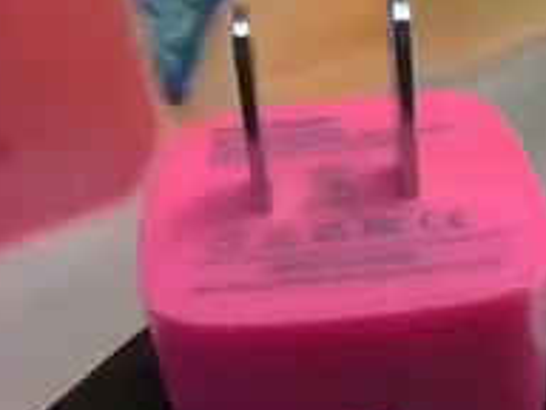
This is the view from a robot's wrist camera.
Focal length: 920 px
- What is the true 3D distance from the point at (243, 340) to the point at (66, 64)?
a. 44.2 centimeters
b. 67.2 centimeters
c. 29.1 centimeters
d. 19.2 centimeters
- d. 19.2 centimeters
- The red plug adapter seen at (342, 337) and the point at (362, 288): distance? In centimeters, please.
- 0.4 centimeters.
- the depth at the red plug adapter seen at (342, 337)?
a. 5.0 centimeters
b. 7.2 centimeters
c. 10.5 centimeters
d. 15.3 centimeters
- b. 7.2 centimeters
